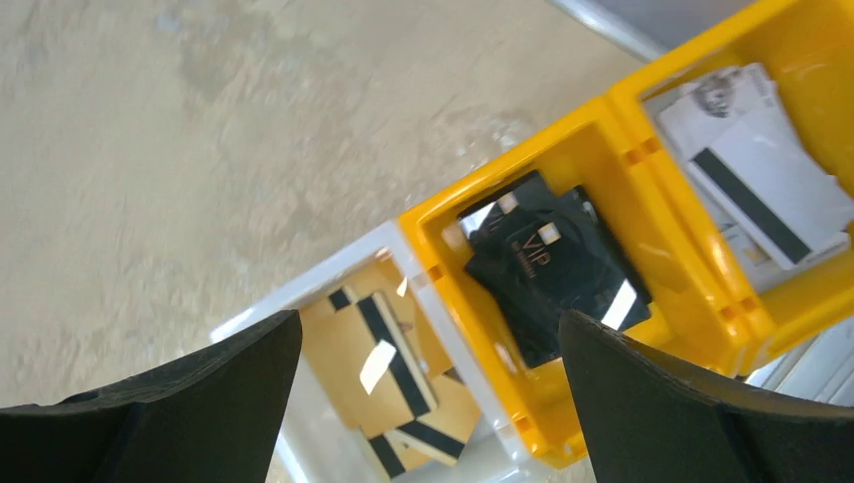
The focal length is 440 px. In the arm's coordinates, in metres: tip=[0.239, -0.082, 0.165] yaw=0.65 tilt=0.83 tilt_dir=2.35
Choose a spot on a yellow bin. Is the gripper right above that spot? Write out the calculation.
Yellow bin: pixel (790, 34)
Spot straight below the gripper: (451, 301)
Gap right in the image ~ 0.178 m
Gap up in the image ~ 0.140 m
Image right, in the arm's axes = (cos(yaw), sin(yaw)) = (cos(0.65), sin(0.65)) = (0.796, 0.605)
Image up, in the arm's axes = (-sin(yaw), cos(yaw)) = (-0.605, 0.796)
Move = gap right * image right + gap up * image up = 0.178 * (0.796, 0.605) + 0.140 * (-0.605, 0.796) = (0.057, 0.219) m
New position = tip + move = (0.239, -0.082) + (0.057, 0.219) = (0.296, 0.137) m
Distance to move = sqrt(0.057**2 + 0.219**2) = 0.226 m
Lined up (within 0.02 m)? 0.226 >= 0.02, so no
